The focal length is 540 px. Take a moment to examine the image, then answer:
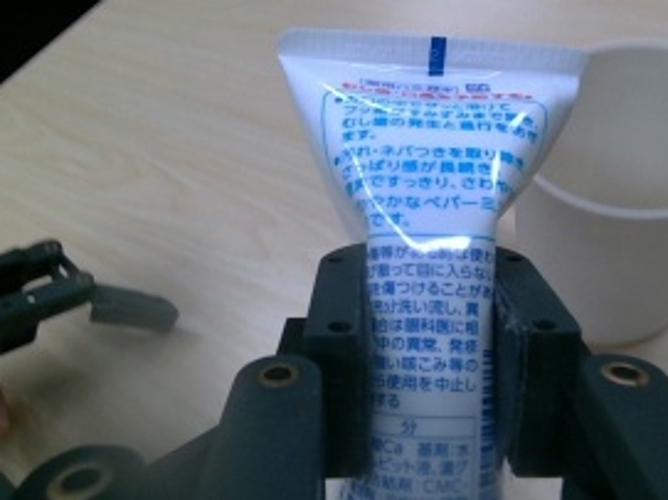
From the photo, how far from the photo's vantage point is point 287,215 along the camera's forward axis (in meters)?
0.313

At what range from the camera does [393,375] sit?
0.085m

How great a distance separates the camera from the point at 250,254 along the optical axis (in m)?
0.304

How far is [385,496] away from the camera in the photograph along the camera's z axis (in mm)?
83

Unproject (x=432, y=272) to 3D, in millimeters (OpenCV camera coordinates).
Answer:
(16, 4, 86)

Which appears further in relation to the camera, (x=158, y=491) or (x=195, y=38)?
(x=195, y=38)

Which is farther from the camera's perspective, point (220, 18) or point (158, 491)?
point (220, 18)

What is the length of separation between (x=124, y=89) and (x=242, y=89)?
0.115 meters

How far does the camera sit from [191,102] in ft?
1.343

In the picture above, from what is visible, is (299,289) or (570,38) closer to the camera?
(299,289)

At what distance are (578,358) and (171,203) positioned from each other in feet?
1.025

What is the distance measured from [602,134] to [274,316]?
172mm

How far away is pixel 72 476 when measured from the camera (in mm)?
59

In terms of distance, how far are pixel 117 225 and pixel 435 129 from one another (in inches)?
11.92

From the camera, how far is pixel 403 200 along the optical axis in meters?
0.090

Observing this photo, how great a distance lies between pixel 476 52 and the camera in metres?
0.098

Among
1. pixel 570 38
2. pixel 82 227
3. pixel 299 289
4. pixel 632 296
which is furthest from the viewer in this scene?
pixel 82 227

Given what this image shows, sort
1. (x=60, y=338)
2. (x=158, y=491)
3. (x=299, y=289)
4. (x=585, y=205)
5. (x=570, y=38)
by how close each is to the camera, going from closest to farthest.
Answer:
(x=158, y=491), (x=585, y=205), (x=299, y=289), (x=60, y=338), (x=570, y=38)

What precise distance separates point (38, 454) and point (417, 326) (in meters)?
0.260

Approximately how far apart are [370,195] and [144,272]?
258 millimetres

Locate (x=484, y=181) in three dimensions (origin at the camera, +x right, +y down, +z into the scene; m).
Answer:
(0.026, -0.012, 0.089)

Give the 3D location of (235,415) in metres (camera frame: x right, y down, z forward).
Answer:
(-0.011, 0.019, 0.064)

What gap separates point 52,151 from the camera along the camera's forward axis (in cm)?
42.6
